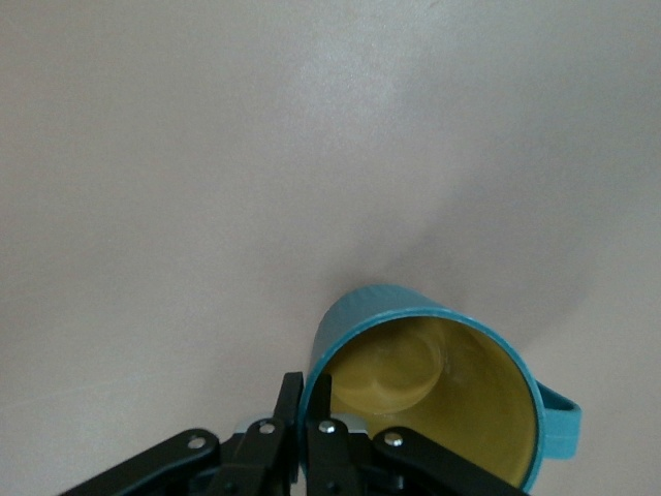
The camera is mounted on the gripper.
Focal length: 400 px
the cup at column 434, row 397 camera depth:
21 centimetres.
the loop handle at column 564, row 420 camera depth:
15 centimetres.
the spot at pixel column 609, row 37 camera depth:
22 centimetres.
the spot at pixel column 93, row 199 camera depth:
23 centimetres.
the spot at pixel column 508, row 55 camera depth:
22 centimetres.
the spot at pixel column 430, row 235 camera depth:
23 centimetres.
